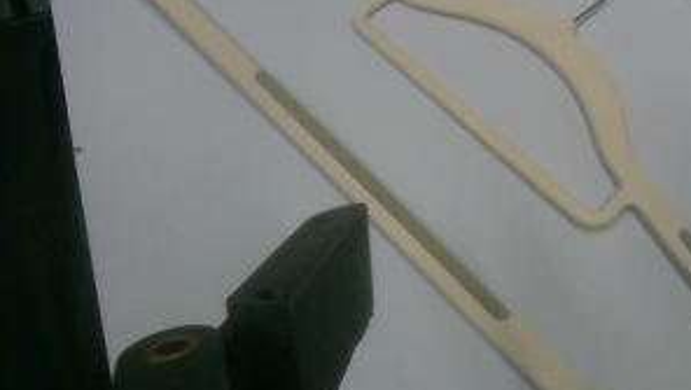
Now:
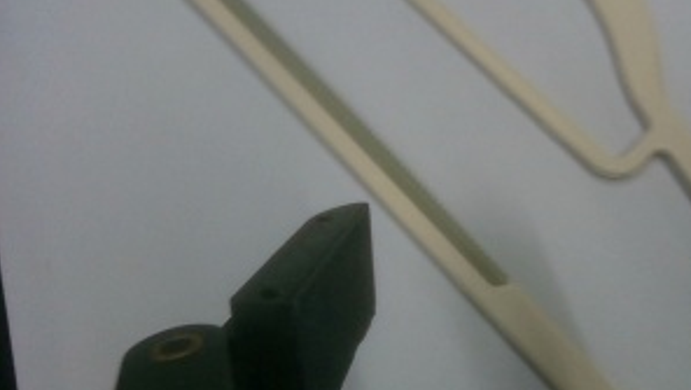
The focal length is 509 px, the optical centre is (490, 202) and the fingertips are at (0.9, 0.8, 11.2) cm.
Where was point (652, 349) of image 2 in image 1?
[634, 371]
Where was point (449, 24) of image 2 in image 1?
[452, 104]
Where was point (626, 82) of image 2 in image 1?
[601, 149]
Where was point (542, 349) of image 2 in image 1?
[543, 374]
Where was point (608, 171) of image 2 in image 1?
[587, 223]
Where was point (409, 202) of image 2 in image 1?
[421, 247]
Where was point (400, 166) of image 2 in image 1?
[411, 217]
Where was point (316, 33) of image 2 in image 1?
[346, 117]
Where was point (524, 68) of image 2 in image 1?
[515, 140]
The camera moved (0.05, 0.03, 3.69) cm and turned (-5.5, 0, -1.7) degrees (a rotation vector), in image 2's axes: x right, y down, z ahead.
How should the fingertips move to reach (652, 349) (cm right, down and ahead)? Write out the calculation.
Match in image 1: (634, 371)
Lens distortion: small
Corrected for the turn = (634, 371) rotated by (5.5, 0, 1.7) degrees = (626, 322)
Disparity in y = 322 − 349 = -27 px
Pixels from centre = 322 − 202 = 120 px
Depth = (focal length × move down − pixels from centre × move ahead) ÷ disparity = (509 × 0.03 − 120 × 3.69) ÷ (-27) = (15.27 − 442.8) ÷ (-27) = -427.53 ÷ (-27) = 15.8 cm
Right of the camera = (x − centre x) × depth ÷ focal length = (652 − 490) × 15.8 ÷ 509 = 5.0 cm
Down from the camera = (y − centre y) × depth ÷ focal length = (349 − 202) × 15.8 ÷ 509 = 4.6 cm
Offset = (right, down, depth) − fingertips = (5.0, 4.6, 15.8) − (0.9, 0.8, 11.2) = (4.1, 3.8, 4.6) cm
Would the fingertips close on that exact spot? no
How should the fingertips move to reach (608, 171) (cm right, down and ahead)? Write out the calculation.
Match in image 1: (587, 223)
Lens distortion: small
Corrected for the turn = (587, 223) rotated by (5.5, 0, 1.7) degrees = (587, 177)
Disparity in x = 587 − 608 = -21 px
Pixels from centre = 587 − 490 = 97 px
Depth = (focal length × move right − pixels from centre × move ahead) ÷ disparity = (509 × 0.05 − 97 × 3.69) ÷ (-21) = (25.45 − 357.93) ÷ (-21) = -332.48 ÷ (-21) = 15.8 cm
Right of the camera = (x − centre x) × depth ÷ focal length = (608 − 490) × 15.8 ÷ 509 = 3.7 cm
Down from the camera = (y − centre y) × depth ÷ focal length = (171 − 202) × 15.8 ÷ 509 = -1.0 cm
Offset = (right, down, depth) − fingertips = (3.7, -1.0, 15.8) − (0.9, 0.8, 11.2) = (2.8, -1.8, 4.6) cm
Would the fingertips close on that exact spot? no
